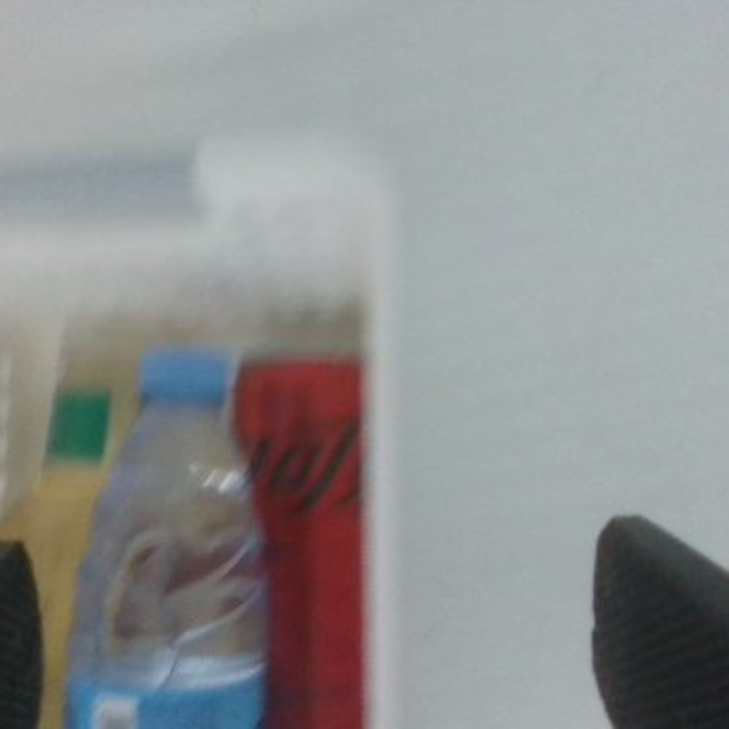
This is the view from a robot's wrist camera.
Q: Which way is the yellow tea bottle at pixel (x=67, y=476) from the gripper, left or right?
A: left
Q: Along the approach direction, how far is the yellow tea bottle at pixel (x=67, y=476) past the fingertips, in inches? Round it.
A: 8
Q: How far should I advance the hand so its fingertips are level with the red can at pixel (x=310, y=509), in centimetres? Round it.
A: 16
